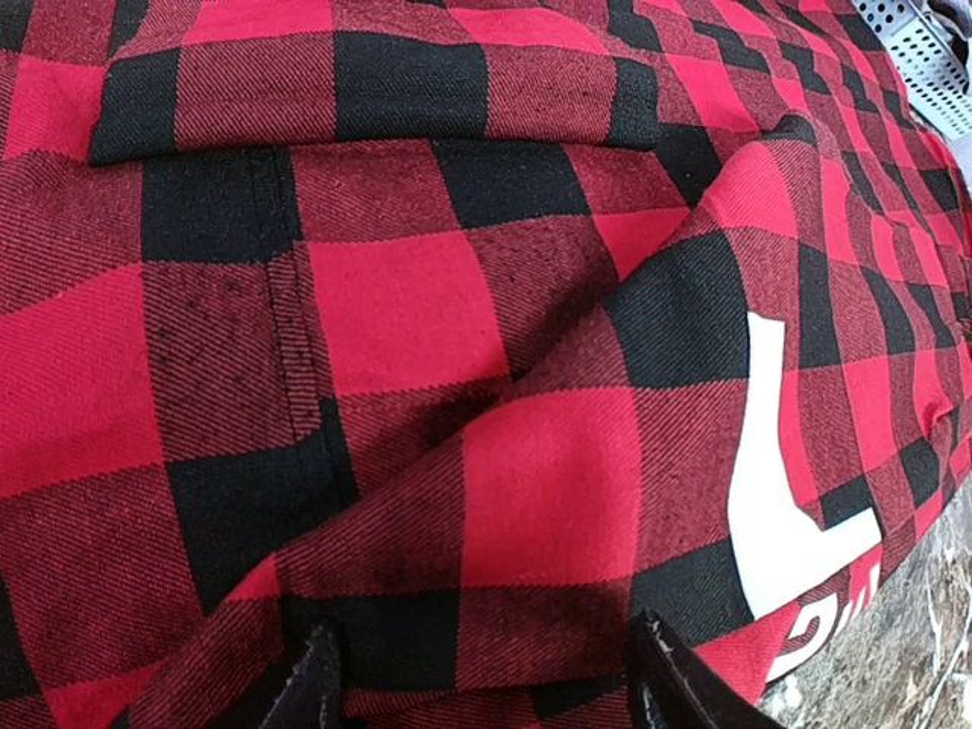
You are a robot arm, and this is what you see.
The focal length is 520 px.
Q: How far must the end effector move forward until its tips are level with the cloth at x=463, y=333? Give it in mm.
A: 46
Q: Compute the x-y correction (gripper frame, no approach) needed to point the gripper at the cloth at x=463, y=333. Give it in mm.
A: left: 5, then up: 47
